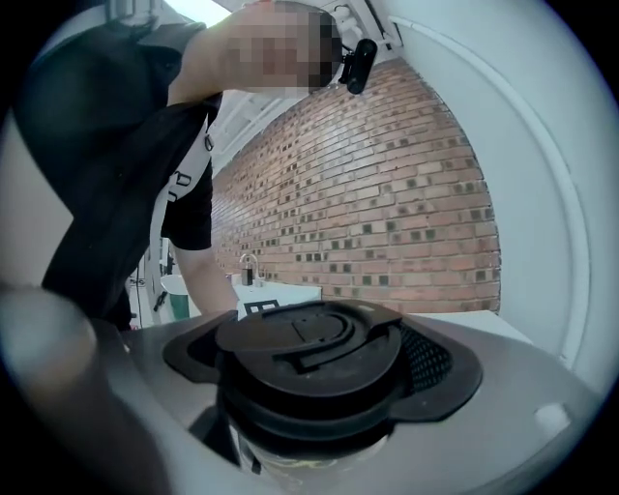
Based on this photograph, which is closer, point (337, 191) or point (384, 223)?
point (384, 223)

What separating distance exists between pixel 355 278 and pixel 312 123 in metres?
1.13

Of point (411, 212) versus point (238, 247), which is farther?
point (238, 247)

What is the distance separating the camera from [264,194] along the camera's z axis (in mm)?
1153

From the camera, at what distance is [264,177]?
3.881 ft

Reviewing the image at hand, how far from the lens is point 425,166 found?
0.51m

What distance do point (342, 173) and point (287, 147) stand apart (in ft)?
2.03

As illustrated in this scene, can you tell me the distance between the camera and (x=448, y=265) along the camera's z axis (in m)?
0.45

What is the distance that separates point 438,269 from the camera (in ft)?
1.55

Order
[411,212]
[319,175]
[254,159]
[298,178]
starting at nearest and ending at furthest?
[411,212]
[319,175]
[298,178]
[254,159]

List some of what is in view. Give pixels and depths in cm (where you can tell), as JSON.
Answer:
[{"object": "brick wall", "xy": [387, 213], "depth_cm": 61.0}, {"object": "lid", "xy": [310, 353]}]

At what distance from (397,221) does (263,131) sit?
1.67 meters

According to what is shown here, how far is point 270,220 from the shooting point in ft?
3.52

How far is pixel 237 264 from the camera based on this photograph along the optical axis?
133.6cm

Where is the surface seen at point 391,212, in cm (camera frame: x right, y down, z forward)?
(34.9, -14.7, 60.0)

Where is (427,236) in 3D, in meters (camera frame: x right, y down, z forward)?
(0.466, -0.036, 0.509)

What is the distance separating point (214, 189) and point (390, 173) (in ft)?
8.32

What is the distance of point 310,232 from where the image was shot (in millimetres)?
846
